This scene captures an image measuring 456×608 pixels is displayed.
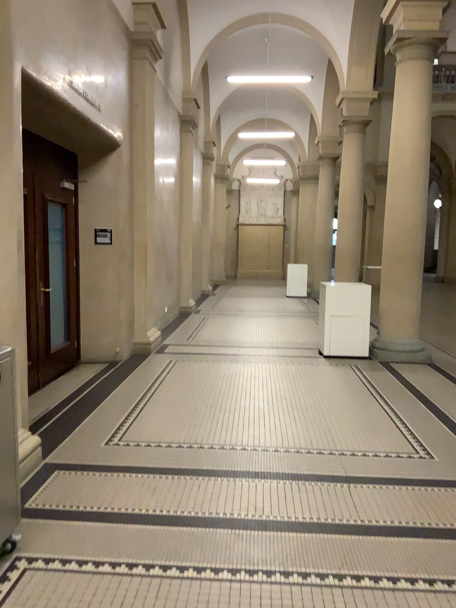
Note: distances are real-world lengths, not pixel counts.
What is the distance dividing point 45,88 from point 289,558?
12.4ft

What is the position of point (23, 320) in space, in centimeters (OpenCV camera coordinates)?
(-138, 12, 339)

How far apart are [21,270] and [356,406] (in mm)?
3159

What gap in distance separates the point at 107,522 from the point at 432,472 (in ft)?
7.21

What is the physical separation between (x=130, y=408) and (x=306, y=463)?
1828 mm

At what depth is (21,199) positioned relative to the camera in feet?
10.7

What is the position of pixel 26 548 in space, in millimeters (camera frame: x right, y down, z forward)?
(-985, 1196, 2455)

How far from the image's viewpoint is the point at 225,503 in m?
2.94

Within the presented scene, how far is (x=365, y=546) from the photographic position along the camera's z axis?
244cm

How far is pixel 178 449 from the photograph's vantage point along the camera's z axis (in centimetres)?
371

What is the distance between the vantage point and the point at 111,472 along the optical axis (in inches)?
130

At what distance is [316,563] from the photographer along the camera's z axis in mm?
2387

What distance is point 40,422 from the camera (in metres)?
4.21

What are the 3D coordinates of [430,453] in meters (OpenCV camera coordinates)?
(1.48, 1.11, 3.71)

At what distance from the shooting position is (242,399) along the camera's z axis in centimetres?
493

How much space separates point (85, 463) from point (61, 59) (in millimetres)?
3299

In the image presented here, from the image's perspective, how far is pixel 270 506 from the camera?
2.94m
